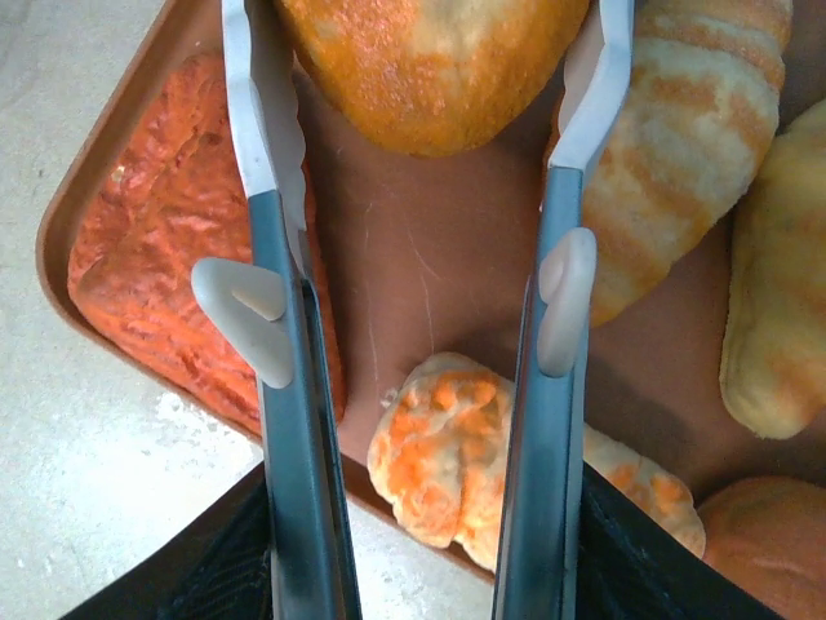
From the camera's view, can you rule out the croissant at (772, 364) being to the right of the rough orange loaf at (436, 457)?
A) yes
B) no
B)
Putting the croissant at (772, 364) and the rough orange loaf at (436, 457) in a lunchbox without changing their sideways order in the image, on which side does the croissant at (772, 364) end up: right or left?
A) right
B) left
A)
